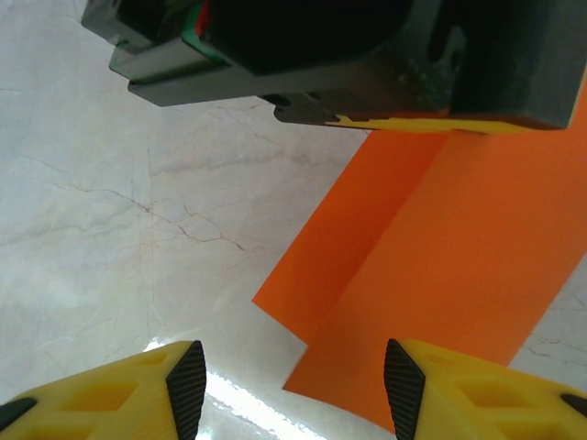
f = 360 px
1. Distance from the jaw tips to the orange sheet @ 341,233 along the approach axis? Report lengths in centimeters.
About 6.9 cm.
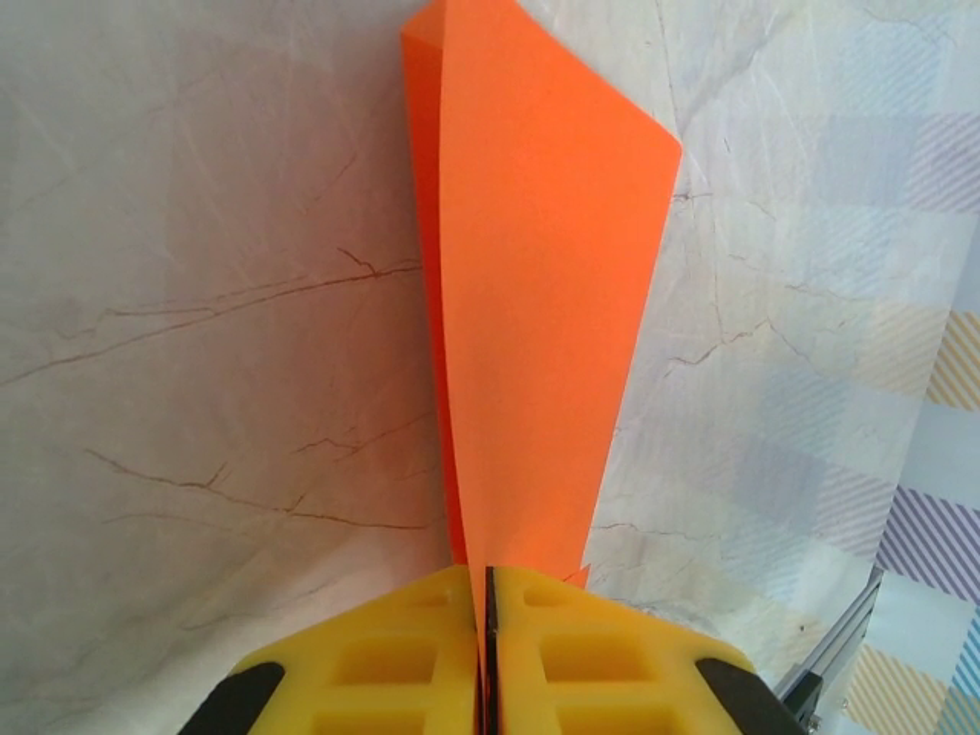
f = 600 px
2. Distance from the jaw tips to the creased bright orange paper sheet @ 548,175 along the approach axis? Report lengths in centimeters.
About 5.1 cm.
